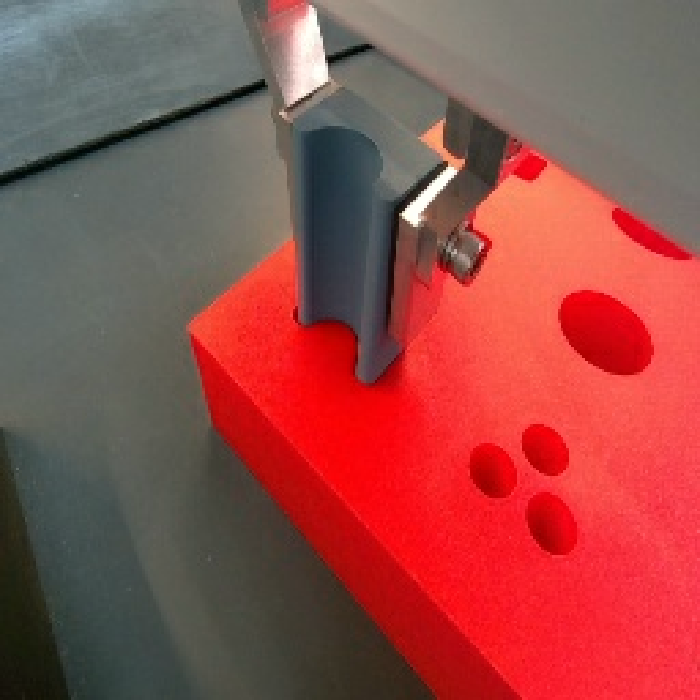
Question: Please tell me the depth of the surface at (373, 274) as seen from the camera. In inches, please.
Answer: 4.9 inches.

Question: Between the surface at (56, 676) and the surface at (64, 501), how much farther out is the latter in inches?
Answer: 1.4 inches.

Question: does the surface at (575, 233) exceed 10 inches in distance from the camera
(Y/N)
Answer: N.

